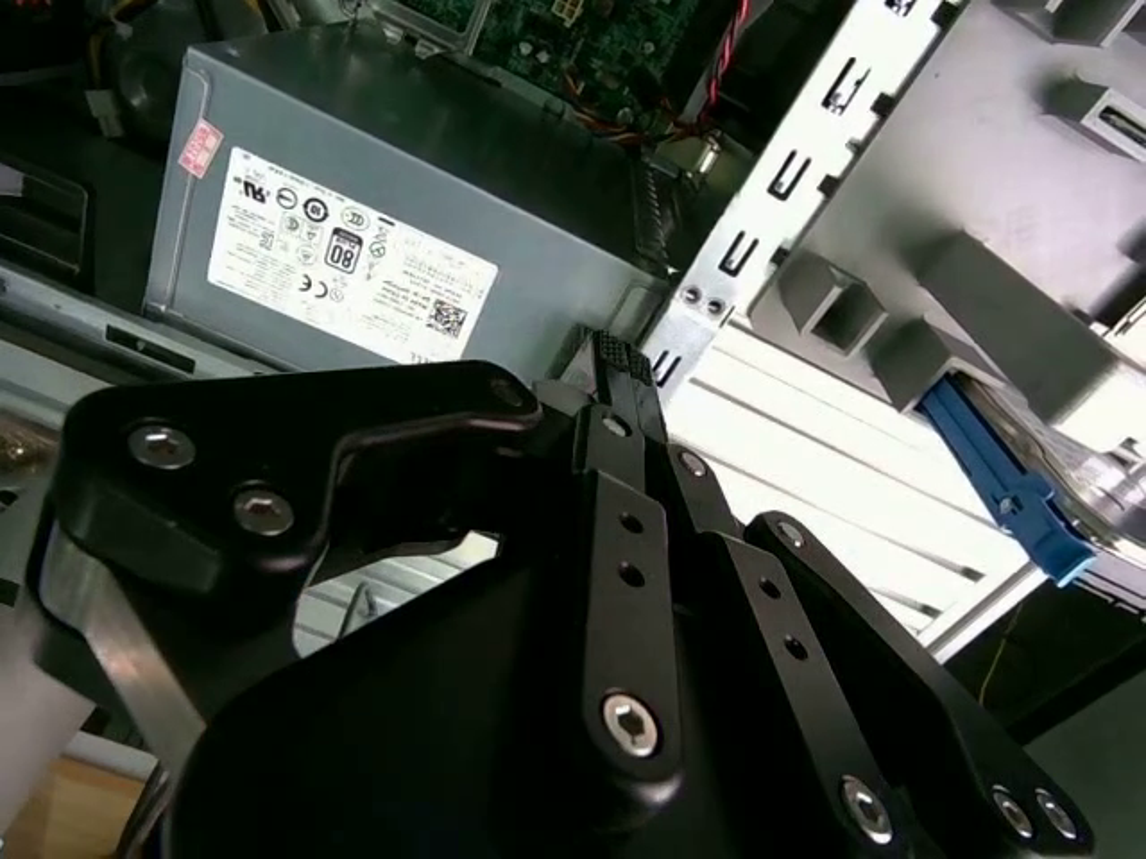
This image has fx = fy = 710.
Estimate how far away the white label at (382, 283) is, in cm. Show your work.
Actual span ≈ 7.7 cm
Opposite edges: (221, 214), (474, 323)
Span in the image = sqrt((474 - 221)^2 + (323 - 214)^2) = 275 px
Depth = focal length * actual span / span in the image = 710 * 7.7 / 275 = 19.9 cm
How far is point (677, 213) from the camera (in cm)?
27.1
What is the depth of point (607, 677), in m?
0.07
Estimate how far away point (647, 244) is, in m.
0.22
